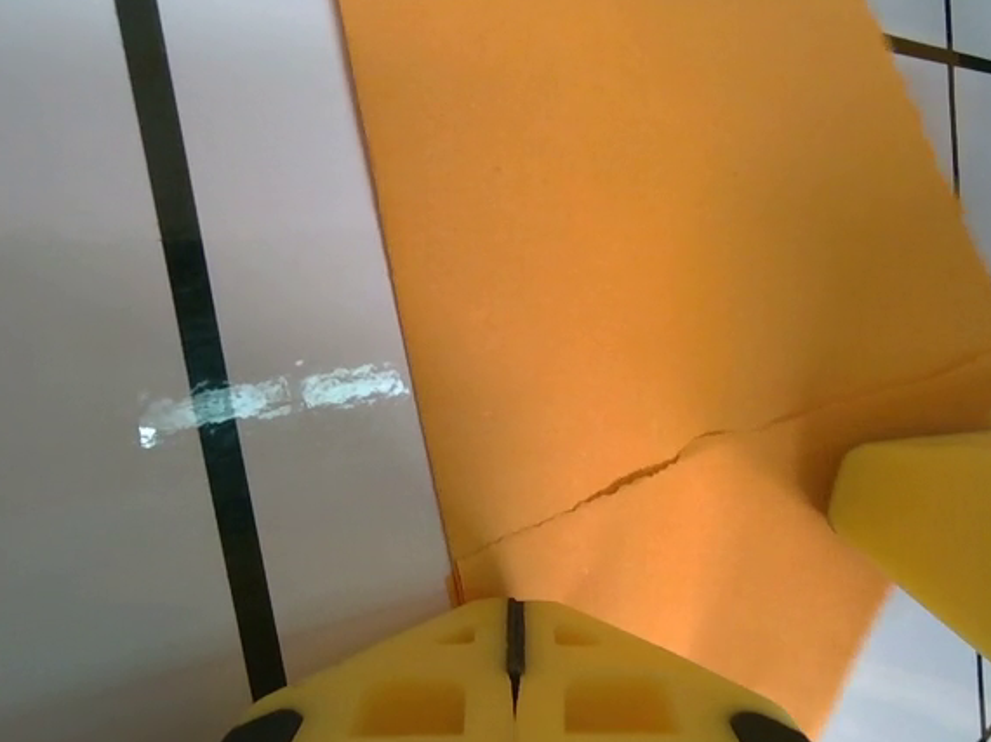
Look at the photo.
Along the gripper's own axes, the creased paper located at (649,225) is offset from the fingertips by 2cm to the right, 5cm up and 4cm forward.
